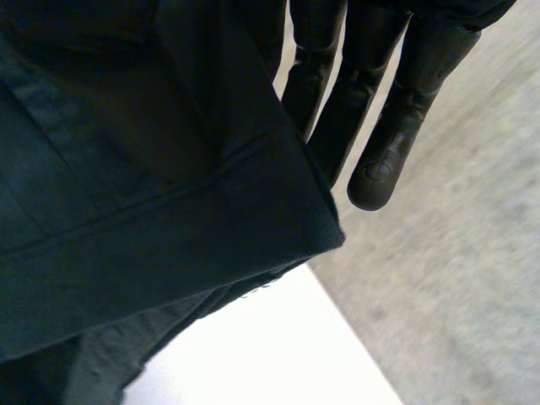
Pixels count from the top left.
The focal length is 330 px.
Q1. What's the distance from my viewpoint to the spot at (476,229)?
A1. Roughly 60.4 centimeters.

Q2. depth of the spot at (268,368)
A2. Roughly 53.6 centimeters.

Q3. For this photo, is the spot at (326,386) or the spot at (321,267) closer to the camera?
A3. The spot at (326,386).

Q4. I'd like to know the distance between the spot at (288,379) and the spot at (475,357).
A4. Roughly 34.3 centimeters.

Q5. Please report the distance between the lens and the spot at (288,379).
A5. Roughly 54.3 centimeters.

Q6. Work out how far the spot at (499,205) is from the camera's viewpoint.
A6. Roughly 58.6 centimeters.

